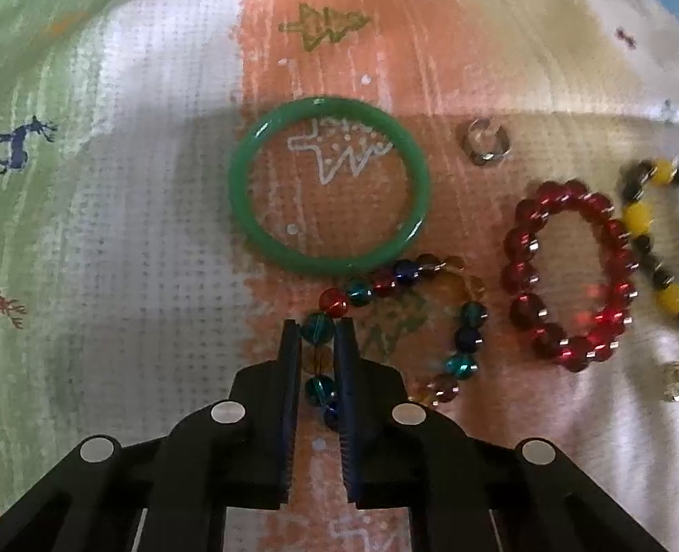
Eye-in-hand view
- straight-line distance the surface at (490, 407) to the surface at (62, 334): 14.7 cm
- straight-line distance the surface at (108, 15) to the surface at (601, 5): 29.8 cm
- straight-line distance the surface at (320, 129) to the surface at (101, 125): 9.1 cm
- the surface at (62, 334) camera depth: 12.2 cm
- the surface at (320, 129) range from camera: 15.6 cm
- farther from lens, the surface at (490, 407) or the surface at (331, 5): the surface at (331, 5)
